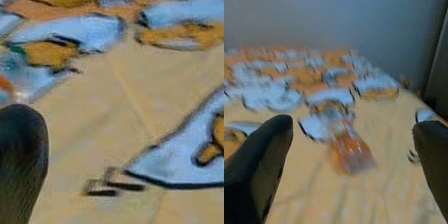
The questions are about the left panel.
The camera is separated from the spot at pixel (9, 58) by 478 mm.
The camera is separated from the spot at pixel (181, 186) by 314 mm.
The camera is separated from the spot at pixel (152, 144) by 357 mm.
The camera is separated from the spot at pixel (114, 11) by 651 mm.
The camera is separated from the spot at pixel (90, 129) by 385 mm.
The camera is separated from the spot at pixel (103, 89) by 442 mm.
